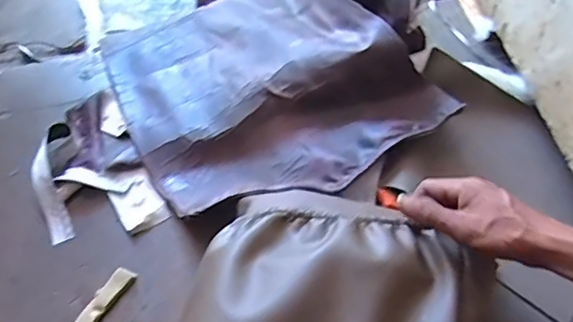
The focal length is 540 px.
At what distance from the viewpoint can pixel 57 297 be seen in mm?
621

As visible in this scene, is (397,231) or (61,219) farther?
(61,219)

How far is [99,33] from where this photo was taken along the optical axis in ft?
3.461

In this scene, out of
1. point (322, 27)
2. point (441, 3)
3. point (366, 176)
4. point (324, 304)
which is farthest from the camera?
point (441, 3)

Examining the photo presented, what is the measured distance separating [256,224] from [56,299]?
268mm

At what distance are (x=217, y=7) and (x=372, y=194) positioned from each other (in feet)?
1.395

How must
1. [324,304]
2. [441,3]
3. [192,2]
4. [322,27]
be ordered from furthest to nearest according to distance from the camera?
[192,2], [441,3], [322,27], [324,304]

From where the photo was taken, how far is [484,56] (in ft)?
2.555

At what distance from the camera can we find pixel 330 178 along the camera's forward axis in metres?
0.653

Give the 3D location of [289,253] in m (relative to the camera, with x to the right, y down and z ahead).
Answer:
(0.003, 0.088, 0.515)

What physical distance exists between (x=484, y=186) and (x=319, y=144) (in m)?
0.231

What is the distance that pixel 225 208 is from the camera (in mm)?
648

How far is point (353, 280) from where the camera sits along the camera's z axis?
0.488 m

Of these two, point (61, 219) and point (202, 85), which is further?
point (202, 85)

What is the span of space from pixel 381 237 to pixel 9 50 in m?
0.891

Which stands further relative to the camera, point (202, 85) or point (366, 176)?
point (202, 85)

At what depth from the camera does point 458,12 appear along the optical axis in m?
0.848

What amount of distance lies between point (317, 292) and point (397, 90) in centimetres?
30.7

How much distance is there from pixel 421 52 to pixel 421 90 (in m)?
0.068

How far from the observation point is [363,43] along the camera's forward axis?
2.205ft

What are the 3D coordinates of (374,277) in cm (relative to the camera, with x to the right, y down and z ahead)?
(7.9, 10.6, 48.7)

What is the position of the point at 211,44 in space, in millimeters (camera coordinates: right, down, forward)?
(-113, -175, 806)

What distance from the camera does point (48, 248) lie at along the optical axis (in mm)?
659
